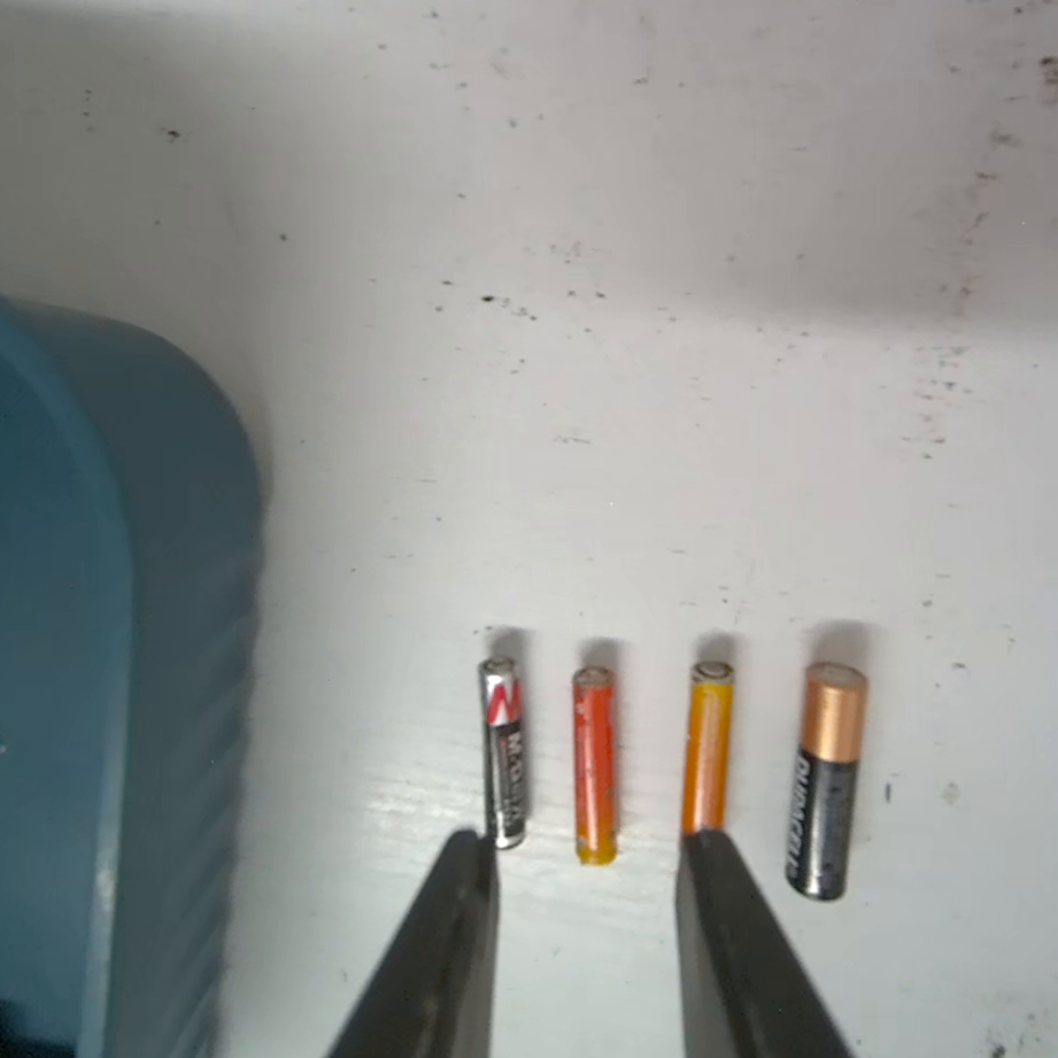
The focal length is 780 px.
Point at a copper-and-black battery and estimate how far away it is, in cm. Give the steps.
Position in the image: (823, 798)
Endpoints: (811, 897), (838, 665)
Span in the image = √((838 − 811)² + (897 − 665)²) = 234 px
Real span ≈ 5.0 cm
Depth = focal length × real span ÷ span in the image = 780 × 5.0 ÷ 234 = 16.7 cm
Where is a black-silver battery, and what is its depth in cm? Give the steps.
Position in the image: (501, 674)
Endpoints: (499, 656), (508, 847)
Span in the image = √((508 − 499)² + (847 − 656)²) = 191 px
Real span ≈ 4.4 cm
Depth = focal length × real span ÷ span in the image = 780 × 4.4 ÷ 191 = 18.0 cm
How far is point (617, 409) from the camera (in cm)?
18.1
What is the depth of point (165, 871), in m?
0.16
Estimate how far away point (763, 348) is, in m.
0.18
